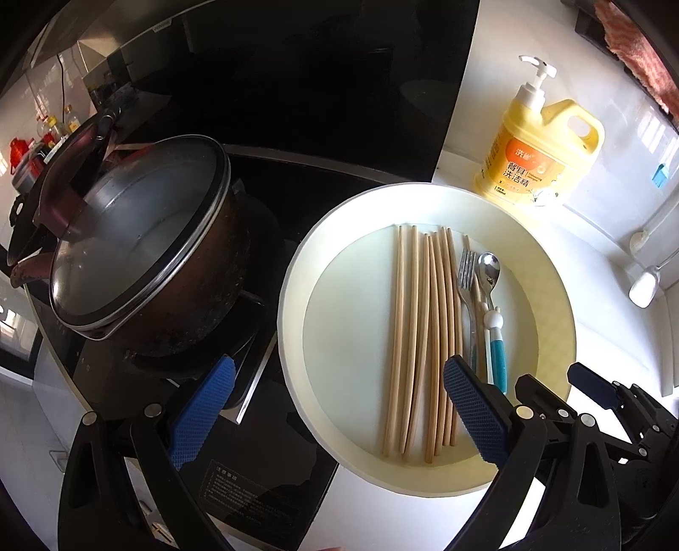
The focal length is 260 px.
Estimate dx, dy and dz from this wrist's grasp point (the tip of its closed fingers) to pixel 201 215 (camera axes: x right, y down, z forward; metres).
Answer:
(-0.079, -0.074, 0.001)

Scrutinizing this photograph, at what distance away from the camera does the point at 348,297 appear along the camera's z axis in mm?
254

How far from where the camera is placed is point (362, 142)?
32.6 cm

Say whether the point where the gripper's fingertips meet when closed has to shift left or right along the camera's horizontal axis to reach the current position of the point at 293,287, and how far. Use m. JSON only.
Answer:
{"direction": "left", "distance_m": 0.037}

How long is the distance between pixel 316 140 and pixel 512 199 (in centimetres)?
29.6

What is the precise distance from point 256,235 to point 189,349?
13.6 cm

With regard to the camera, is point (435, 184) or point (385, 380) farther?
point (435, 184)

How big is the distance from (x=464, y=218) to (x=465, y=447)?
0.806ft

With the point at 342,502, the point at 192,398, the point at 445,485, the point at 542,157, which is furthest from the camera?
the point at 542,157

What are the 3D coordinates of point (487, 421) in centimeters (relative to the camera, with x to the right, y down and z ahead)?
(4.6, 4.3, 6.4)

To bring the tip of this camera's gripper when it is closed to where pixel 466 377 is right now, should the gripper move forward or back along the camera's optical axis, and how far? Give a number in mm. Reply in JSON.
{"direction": "back", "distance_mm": 48}

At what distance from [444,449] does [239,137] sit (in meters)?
0.530

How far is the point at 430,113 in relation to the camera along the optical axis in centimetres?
24.9

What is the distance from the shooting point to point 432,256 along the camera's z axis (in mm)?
271

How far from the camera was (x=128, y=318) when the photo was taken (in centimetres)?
11.0

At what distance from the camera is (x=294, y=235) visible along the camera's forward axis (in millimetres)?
316

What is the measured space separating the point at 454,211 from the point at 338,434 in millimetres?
258

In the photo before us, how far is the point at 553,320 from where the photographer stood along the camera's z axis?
0.212m

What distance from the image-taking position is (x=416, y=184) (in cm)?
24.8

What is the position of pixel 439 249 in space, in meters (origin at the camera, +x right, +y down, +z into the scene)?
(0.111, -0.039, 0.274)

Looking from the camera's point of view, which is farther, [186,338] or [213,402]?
[186,338]

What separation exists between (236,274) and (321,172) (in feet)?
0.811

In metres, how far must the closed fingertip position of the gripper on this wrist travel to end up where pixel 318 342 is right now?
0.107

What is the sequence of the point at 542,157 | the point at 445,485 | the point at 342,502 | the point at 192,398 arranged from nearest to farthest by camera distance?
the point at 192,398 < the point at 445,485 < the point at 342,502 < the point at 542,157

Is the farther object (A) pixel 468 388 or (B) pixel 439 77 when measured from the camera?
(B) pixel 439 77

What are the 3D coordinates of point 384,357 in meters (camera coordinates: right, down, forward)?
(0.041, 0.067, 0.229)

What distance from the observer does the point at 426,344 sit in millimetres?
230
